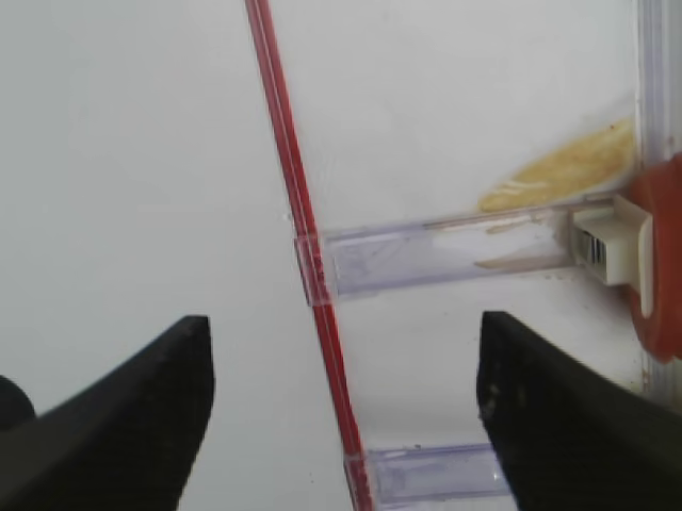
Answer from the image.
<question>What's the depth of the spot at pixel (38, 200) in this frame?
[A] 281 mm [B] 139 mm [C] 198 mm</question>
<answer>A</answer>
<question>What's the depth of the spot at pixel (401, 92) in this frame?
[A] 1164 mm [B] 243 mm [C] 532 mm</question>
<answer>B</answer>
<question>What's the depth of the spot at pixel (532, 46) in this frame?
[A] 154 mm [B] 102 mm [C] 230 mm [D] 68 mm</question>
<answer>C</answer>
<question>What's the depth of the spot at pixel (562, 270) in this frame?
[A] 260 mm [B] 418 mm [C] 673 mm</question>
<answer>A</answer>
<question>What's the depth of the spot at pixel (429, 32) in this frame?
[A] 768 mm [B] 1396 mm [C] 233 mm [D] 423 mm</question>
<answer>C</answer>
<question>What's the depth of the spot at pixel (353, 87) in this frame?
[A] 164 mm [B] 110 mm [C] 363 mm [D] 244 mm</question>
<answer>D</answer>
